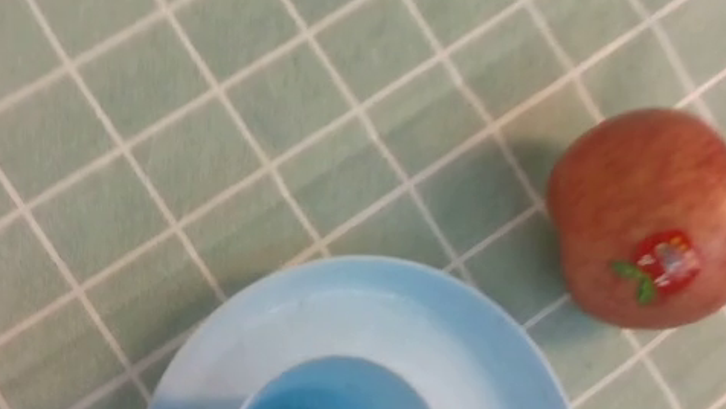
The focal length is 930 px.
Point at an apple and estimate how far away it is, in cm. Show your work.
Pixel: (653, 203)
Edges: (630, 113), (683, 323)
Size in pixels = sqrt((683 - 630)^2 + (323 - 113)^2) = 217 px
Actual size ≈ 8.9 cm
Distance = focal length * actual size / size in pixels = 930 * 8.9 / 217 = 38.1 cm
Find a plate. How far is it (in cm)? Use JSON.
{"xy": [398, 318], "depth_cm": 40.6}
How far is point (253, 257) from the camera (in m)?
0.406
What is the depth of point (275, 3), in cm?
42.6
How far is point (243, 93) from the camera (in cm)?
41.7
